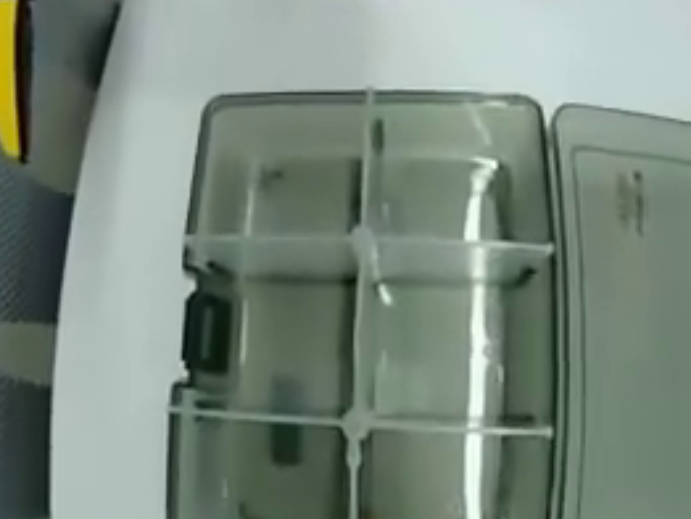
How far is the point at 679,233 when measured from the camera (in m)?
0.18

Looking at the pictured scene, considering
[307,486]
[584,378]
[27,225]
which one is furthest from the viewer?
[27,225]

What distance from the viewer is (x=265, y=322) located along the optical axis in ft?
0.69

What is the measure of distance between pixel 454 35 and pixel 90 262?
18.9 cm

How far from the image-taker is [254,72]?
23.9 cm

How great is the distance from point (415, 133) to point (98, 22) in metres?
0.19

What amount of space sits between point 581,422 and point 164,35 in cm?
24.9

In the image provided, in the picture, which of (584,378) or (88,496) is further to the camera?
(88,496)

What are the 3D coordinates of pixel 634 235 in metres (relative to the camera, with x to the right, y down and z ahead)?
(0.100, -0.009, 0.176)

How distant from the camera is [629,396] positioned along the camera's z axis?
163 millimetres

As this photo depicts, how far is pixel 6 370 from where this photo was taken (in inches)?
9.60

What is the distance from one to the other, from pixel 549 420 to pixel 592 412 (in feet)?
0.06

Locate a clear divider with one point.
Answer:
(352, 493)

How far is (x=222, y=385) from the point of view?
19.7 centimetres

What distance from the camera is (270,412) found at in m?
0.20

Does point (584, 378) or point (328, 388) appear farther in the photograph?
point (328, 388)

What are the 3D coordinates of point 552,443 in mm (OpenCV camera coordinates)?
(62, 54, 152)

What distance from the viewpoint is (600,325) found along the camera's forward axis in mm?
169
